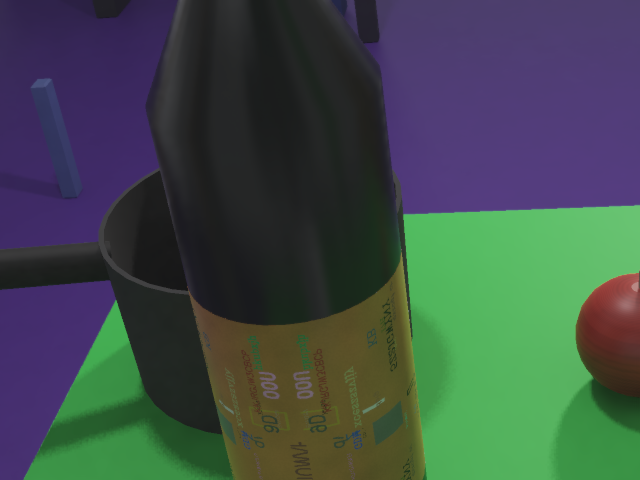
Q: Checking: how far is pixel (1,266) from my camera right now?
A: 58.3 cm.
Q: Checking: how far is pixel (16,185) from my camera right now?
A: 237.5 cm.
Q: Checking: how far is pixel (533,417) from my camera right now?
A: 57.7 cm.
